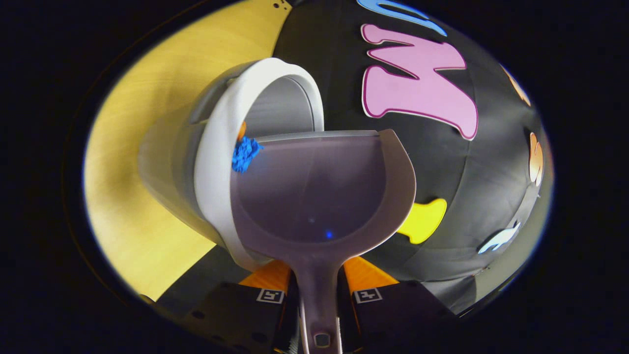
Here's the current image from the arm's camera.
[INFO] the pale lilac dustpan located at column 319, row 191 z-depth: 15.8 cm.
[INFO] Distance (the pale lilac dustpan located at column 319, row 191, the point at column 266, row 194): 5.5 cm.
[INFO] nearer item, the point at column 359, row 106 vs the point at column 338, row 193: The point at column 338, row 193.
[INFO] camera depth of the point at column 436, row 147: 28.8 cm.
[INFO] farther from camera (the point at column 403, row 178 vs the point at column 266, row 194): The point at column 266, row 194.
